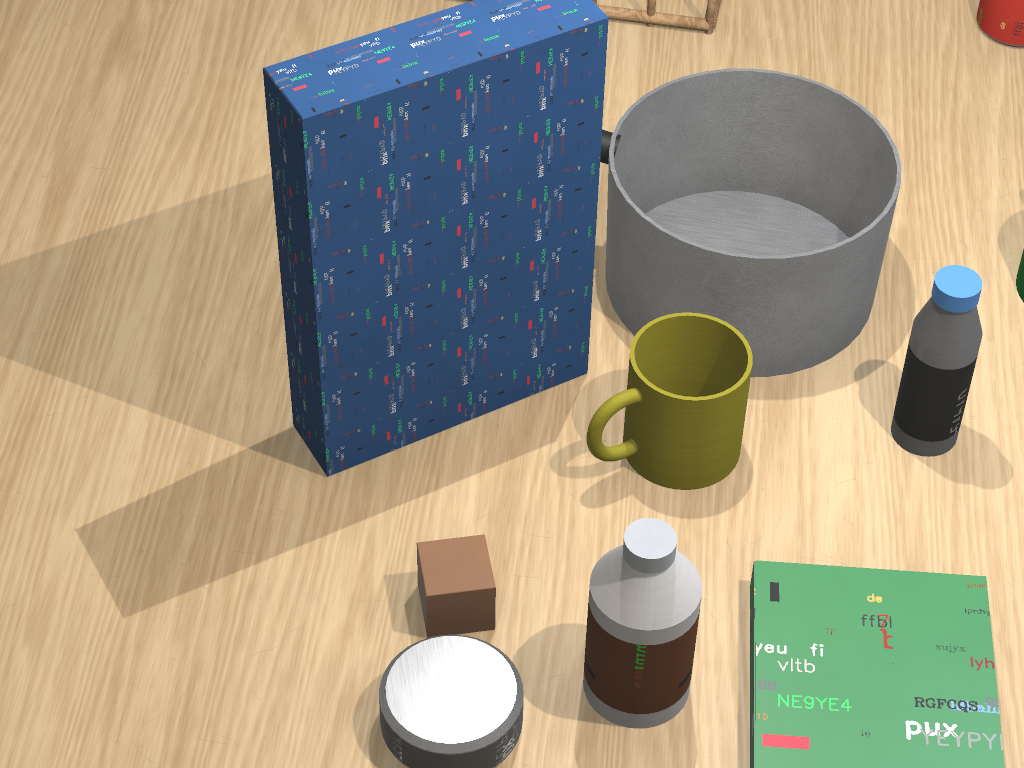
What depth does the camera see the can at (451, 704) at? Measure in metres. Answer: 1.25
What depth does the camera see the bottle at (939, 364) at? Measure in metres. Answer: 1.38
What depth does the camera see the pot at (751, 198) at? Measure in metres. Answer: 1.61
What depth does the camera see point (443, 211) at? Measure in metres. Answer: 1.31
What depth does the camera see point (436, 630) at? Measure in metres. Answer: 1.32
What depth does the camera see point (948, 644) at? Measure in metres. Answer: 1.30
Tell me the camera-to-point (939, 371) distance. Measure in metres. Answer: 1.38
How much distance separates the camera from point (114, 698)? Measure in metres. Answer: 1.29
